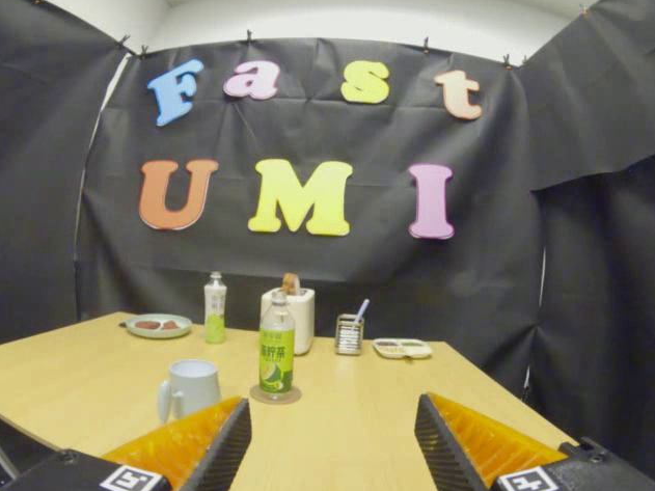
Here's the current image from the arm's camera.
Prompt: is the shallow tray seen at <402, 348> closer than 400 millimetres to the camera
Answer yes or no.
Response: No.

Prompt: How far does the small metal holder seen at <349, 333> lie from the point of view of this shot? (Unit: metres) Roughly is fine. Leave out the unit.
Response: 0.87

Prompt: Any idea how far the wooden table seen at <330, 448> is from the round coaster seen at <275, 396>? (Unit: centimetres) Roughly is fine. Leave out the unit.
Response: 20

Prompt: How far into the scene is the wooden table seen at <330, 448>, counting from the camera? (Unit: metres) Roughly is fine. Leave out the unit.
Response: 0.37

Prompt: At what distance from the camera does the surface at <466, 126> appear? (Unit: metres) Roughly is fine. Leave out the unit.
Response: 1.17

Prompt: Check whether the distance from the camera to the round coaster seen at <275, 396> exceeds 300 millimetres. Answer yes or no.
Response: Yes.

